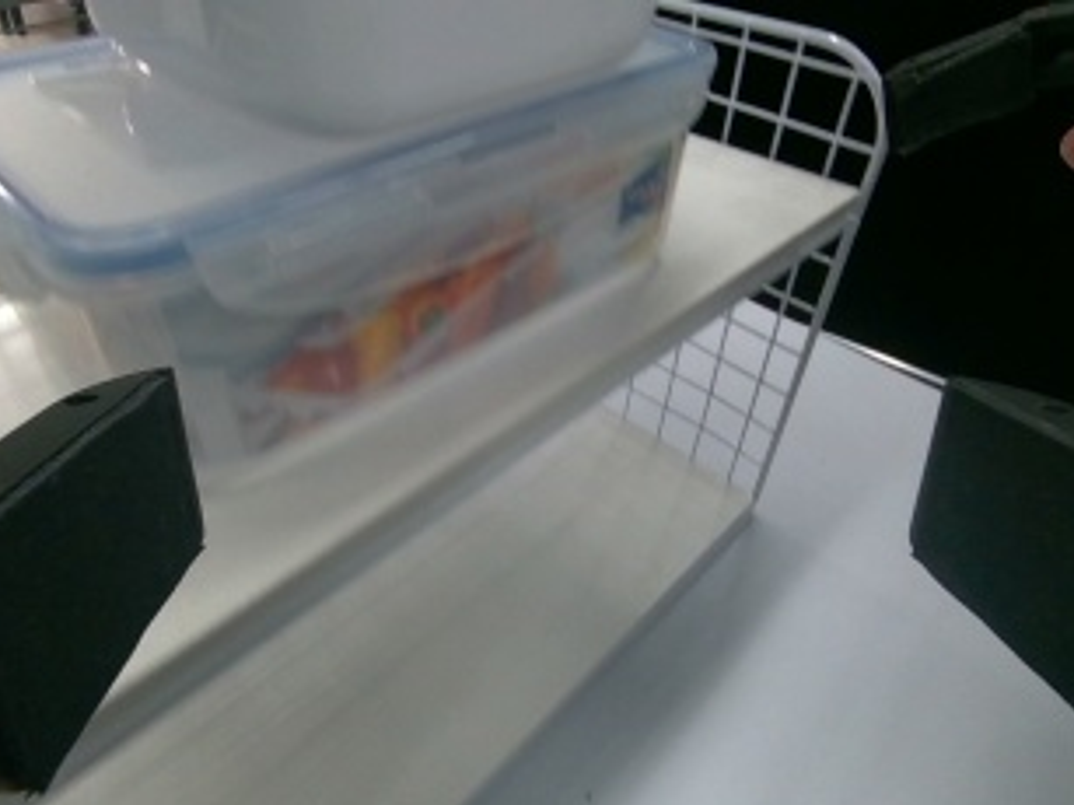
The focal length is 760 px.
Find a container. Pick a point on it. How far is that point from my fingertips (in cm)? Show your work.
Where the fingertips would meet: pixel (571, 433), depth ≈ 11.2 cm
Container: pixel (351, 64), depth ≈ 15.3 cm
Forward = object depth - fingertip depth = 15.3 - 11.2 = 4.1 cm
Right of the fingertips ≈ -4.1 cm
Down from the fingertips ≈ -7.4 cm
Total distance = sqrt(forward^2 + right^2 + down^2) = sqrt(4.1^2 + (-4.1)^2 + (-7.4)^2) = 9.4 cm
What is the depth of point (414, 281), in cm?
17.8
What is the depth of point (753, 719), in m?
0.351
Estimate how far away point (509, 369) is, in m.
0.213
